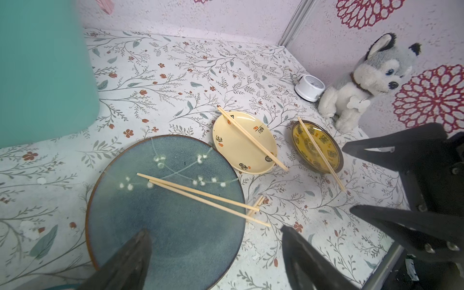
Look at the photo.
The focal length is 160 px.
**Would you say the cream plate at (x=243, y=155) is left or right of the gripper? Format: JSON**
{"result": "right"}

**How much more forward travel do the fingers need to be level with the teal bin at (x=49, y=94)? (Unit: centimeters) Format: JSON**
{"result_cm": 14}

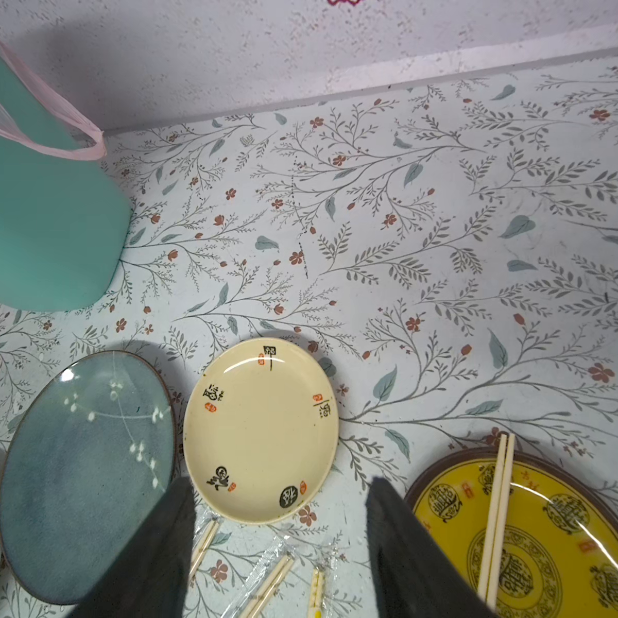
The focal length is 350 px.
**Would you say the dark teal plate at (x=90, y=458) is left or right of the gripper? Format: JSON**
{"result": "left"}

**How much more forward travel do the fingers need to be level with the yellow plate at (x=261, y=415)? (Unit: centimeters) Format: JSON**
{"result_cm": 19}

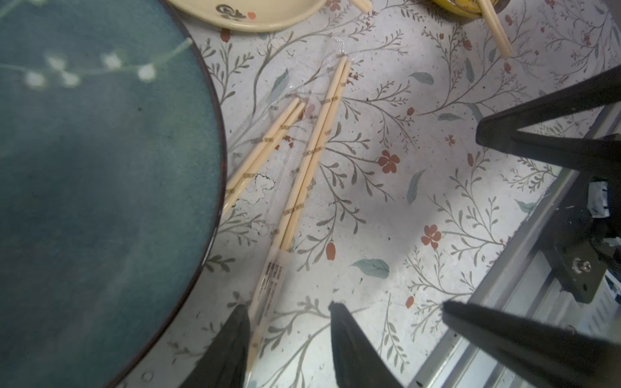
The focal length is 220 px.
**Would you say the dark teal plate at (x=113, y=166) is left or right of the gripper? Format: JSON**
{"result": "left"}

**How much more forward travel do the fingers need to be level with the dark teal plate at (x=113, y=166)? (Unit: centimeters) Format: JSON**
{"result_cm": 3}

